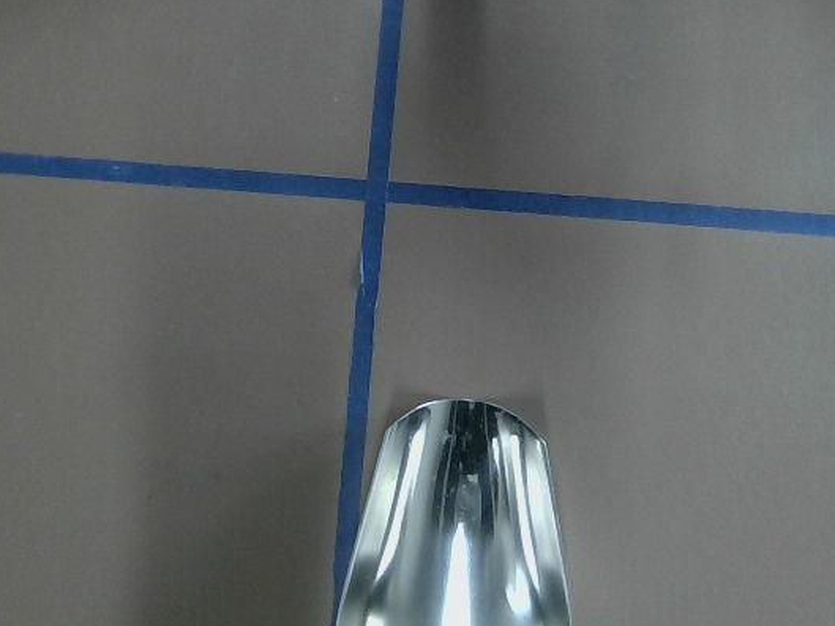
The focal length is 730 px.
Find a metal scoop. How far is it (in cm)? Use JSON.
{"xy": [455, 598], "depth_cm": 30.8}
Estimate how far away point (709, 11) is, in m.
0.344
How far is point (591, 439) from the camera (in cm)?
33.8
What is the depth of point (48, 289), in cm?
34.2
